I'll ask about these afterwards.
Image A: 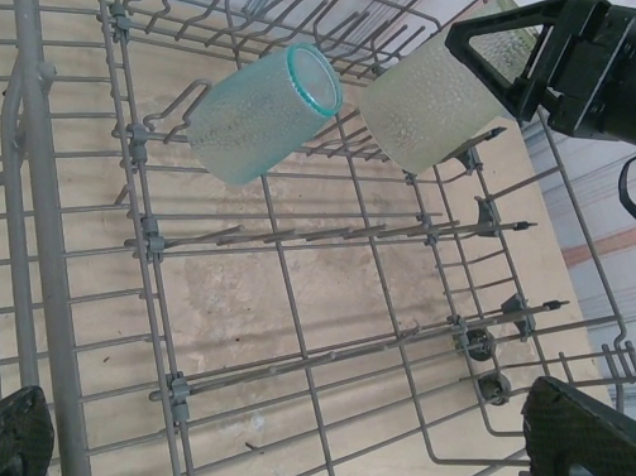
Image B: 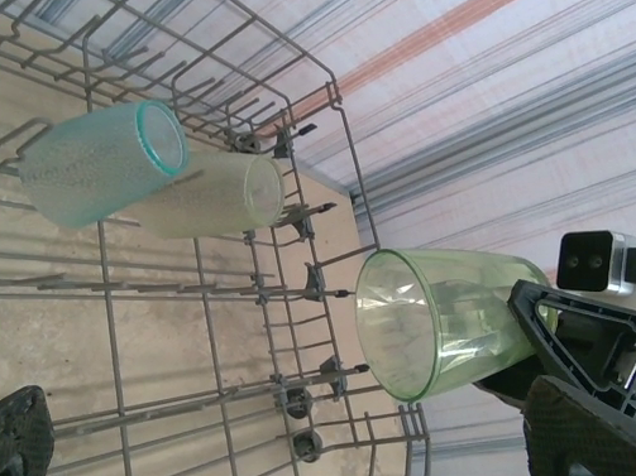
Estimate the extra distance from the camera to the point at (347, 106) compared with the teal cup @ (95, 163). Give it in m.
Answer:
0.426 m
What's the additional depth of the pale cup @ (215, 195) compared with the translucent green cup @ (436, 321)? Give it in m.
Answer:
0.147 m
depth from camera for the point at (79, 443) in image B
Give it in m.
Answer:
0.355 m
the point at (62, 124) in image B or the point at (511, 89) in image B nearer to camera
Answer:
the point at (62, 124) in image B
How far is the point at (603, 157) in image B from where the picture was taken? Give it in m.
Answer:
0.788 m
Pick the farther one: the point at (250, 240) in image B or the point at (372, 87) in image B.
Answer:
the point at (372, 87) in image B
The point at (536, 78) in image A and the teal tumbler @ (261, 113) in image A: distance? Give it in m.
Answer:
0.165 m
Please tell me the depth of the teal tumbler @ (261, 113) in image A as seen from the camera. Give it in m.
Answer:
0.328 m
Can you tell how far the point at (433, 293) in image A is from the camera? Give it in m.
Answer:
0.561 m
